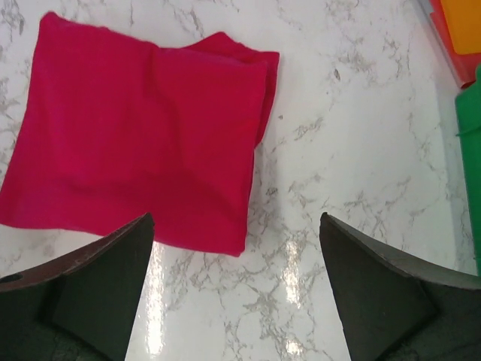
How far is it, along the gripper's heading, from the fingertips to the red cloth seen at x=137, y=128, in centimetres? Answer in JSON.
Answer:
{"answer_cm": 15.3}
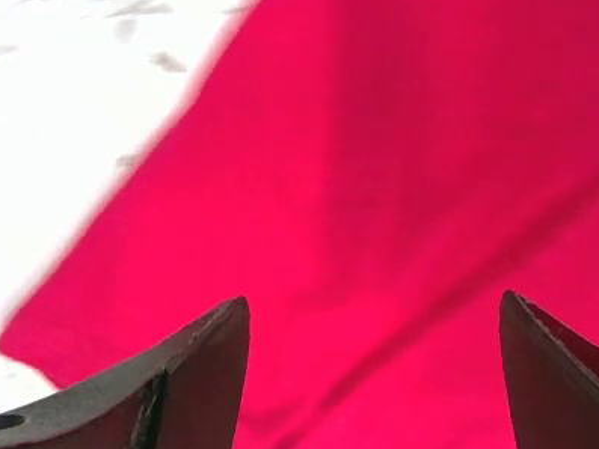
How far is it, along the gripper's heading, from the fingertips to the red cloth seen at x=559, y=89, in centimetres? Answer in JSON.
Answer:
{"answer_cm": 9.9}
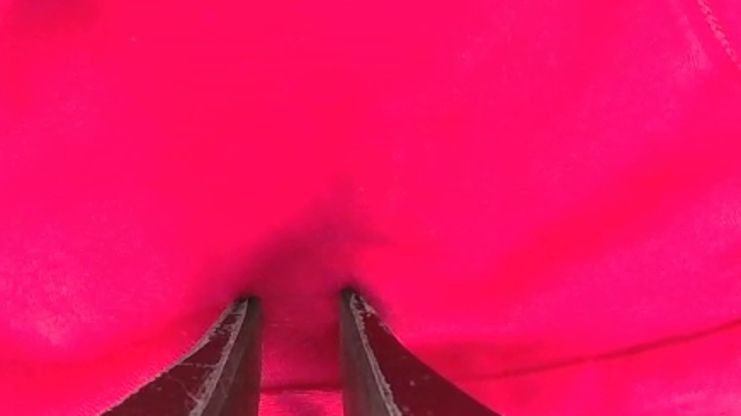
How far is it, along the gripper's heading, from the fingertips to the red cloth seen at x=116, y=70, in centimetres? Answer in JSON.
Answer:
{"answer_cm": 3.3}
